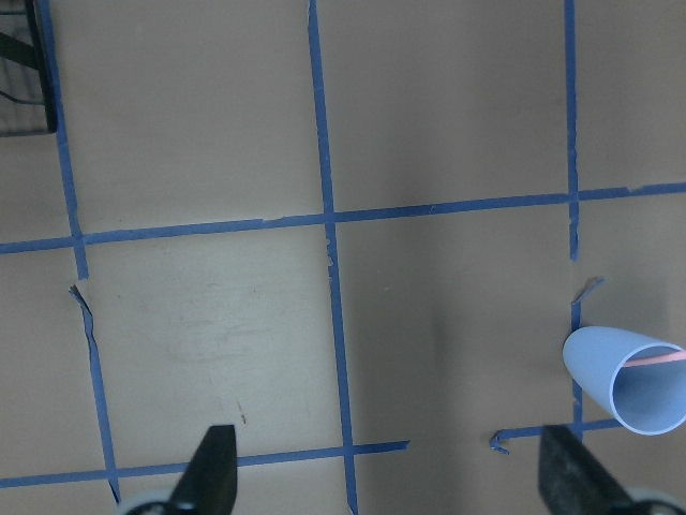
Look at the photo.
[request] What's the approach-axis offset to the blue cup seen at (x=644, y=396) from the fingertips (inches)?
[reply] 11
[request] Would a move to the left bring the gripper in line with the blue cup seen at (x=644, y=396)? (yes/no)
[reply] no
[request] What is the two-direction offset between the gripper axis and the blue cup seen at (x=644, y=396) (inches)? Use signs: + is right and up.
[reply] (10, -4)
